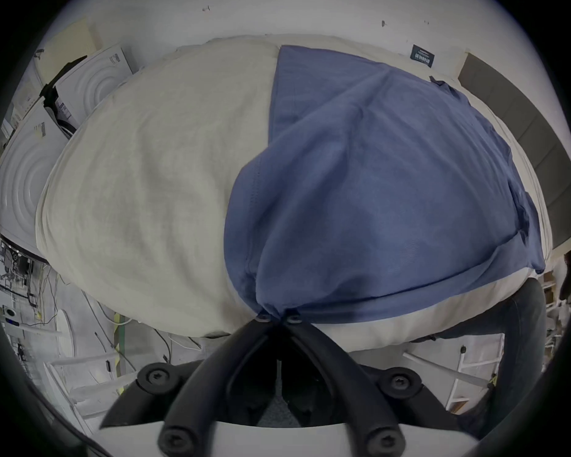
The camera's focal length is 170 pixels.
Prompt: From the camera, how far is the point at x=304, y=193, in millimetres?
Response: Depth: 108 mm.

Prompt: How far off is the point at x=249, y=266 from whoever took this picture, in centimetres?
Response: Looks like 10.1 cm.

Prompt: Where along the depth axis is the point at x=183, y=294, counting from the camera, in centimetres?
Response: That's 9.4 cm.

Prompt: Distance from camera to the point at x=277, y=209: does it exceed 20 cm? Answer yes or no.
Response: No

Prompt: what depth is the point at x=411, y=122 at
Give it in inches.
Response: It's roughly 5.6 in from the lens.

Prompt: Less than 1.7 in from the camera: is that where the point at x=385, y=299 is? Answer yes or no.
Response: No

